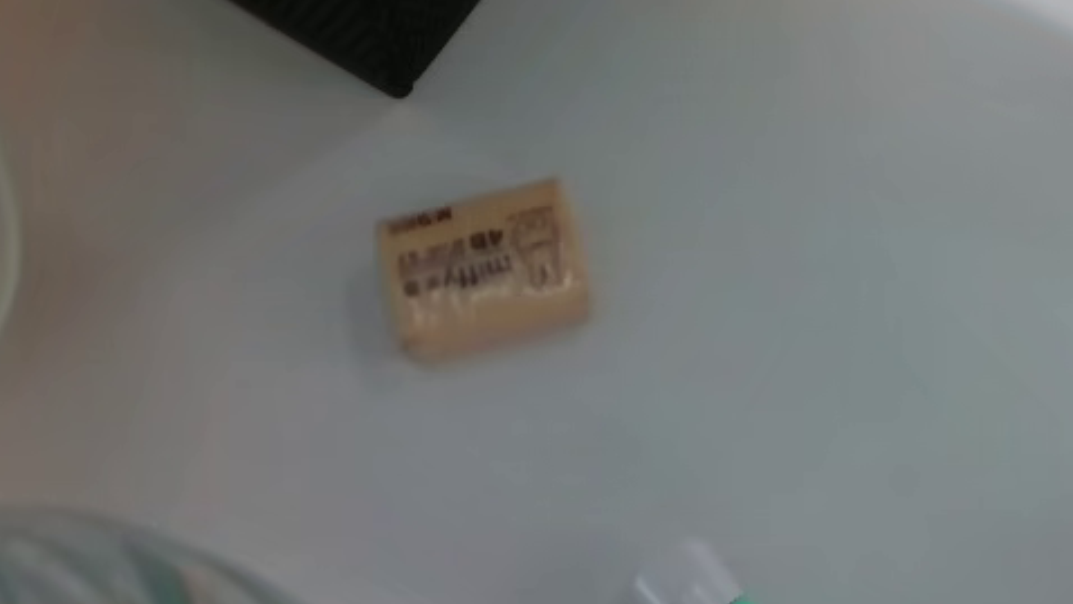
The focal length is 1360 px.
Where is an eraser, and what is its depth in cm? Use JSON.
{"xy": [483, 275], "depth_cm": 22.1}
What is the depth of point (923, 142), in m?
0.244
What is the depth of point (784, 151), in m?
0.243
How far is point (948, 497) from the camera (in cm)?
22.0
